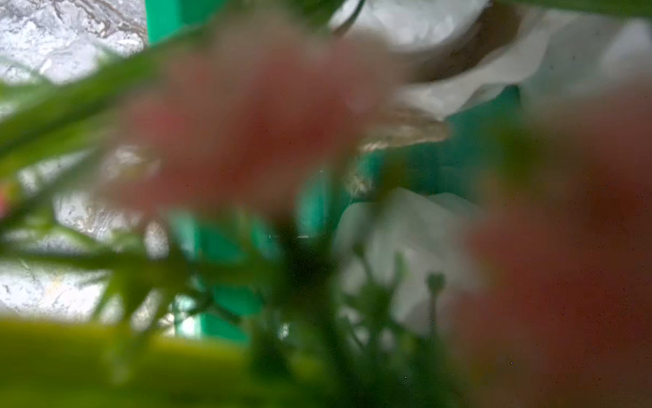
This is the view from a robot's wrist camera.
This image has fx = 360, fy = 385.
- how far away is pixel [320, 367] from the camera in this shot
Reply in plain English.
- From where the picture was taken, pixel [320, 367] is about 5.0 cm away.
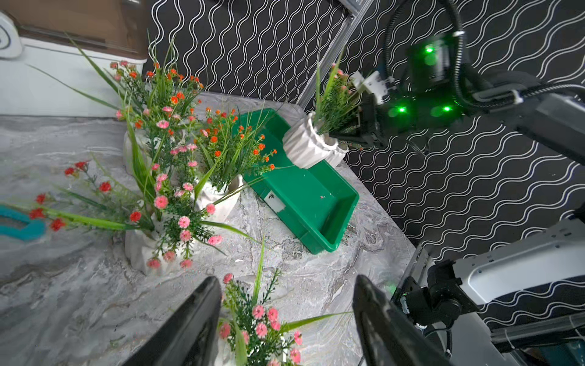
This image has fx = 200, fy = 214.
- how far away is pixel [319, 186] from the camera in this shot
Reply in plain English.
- From where the picture was taken, pixel [319, 186] is about 63.2 cm away.
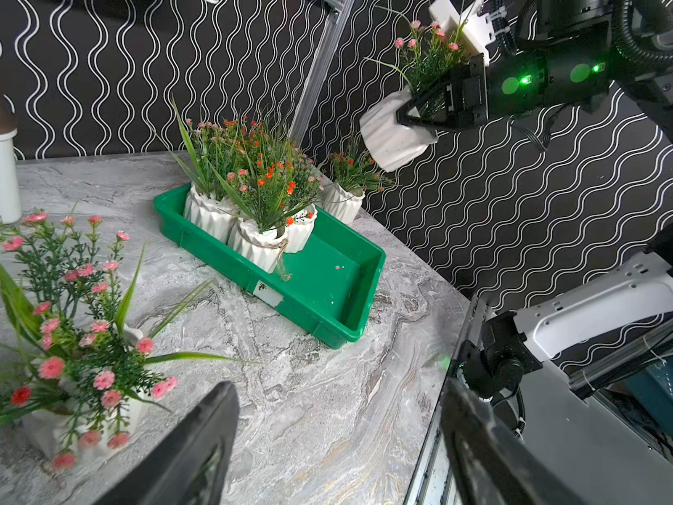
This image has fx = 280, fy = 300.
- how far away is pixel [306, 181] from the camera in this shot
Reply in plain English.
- From where the picture was taken, pixel [306, 181] is about 47.2 cm away.
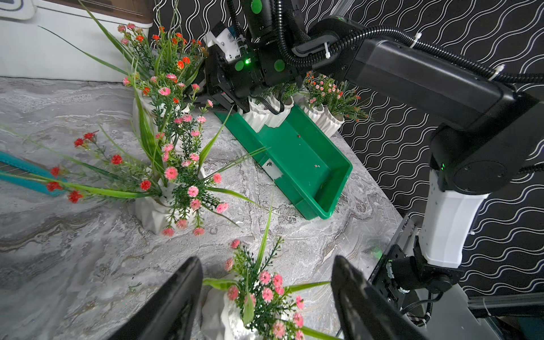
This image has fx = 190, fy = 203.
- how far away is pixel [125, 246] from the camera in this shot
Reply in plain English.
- From where the picture was taken, pixel [125, 246] is about 25.8 cm away.
